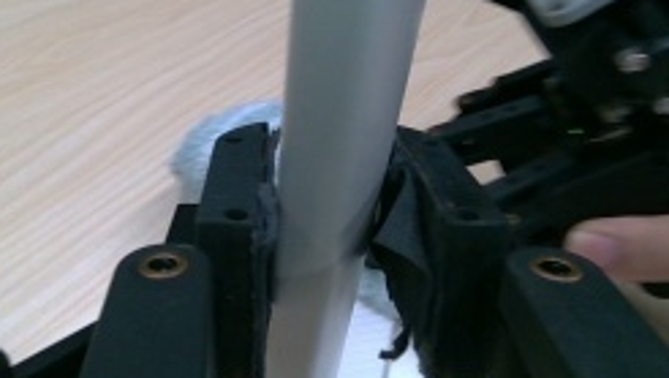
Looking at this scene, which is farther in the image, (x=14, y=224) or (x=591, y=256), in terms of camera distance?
(x=14, y=224)

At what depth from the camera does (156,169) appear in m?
0.305

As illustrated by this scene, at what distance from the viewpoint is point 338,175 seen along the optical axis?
79 millimetres

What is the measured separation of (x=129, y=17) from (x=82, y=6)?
0.036 meters

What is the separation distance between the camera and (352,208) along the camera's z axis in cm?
8.4

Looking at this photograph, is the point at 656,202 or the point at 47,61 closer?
the point at 656,202

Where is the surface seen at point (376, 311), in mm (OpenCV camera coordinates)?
(17, 51, 255)

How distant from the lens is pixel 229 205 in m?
0.080

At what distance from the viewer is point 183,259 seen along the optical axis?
2.79 inches

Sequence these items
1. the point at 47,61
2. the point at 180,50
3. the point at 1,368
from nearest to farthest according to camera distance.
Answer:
the point at 1,368, the point at 47,61, the point at 180,50

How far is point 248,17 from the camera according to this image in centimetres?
43.4

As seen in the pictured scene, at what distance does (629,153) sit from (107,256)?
0.211 m

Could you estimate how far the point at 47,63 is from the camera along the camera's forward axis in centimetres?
35.0

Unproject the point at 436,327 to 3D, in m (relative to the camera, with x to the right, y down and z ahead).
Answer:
(0.013, 0.018, 0.082)

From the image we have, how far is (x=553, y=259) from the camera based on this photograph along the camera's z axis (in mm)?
76

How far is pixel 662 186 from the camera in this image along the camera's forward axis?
199mm

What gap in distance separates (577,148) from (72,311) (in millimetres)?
204

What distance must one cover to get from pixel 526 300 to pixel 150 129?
0.289m

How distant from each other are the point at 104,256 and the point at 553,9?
20.5 centimetres

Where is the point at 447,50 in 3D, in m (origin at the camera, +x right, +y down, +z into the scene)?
(0.084, -0.106, 0.451)

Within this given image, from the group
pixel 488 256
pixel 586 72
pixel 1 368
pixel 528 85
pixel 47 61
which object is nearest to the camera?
pixel 1 368

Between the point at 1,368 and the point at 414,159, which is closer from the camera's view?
the point at 1,368

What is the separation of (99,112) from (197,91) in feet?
0.204
